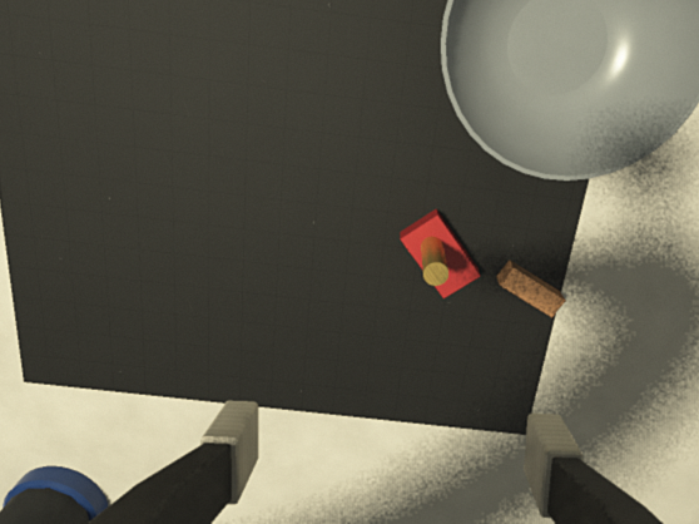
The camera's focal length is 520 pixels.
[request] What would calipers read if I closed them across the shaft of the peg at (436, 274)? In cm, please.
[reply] 1.7 cm
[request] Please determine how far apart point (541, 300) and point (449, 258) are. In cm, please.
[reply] 8.3 cm
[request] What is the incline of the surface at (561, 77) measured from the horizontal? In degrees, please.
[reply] 0 deg
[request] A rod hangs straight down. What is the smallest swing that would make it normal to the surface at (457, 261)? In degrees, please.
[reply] 1 deg
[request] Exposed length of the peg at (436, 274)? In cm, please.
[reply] 5.1 cm
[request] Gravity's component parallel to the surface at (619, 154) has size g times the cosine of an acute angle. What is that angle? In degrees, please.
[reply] 20 deg
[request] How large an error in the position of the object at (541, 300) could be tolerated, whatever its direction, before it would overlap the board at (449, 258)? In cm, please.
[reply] 1.8 cm
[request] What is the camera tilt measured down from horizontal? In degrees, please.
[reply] 66 deg
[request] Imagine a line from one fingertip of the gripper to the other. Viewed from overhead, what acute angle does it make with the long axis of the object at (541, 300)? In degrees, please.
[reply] 31 deg
